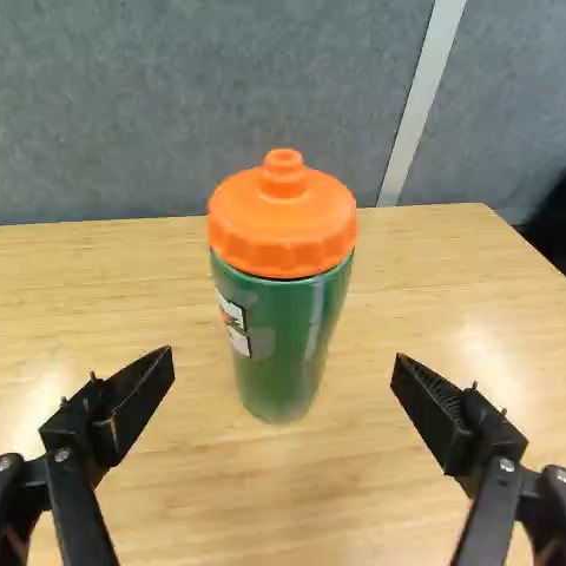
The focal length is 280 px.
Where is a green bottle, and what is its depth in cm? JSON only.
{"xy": [282, 342], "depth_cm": 14.3}
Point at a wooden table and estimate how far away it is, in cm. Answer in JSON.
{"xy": [47, 295], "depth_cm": 33.8}
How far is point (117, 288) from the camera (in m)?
0.350
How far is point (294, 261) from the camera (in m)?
0.104
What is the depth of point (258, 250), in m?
0.103
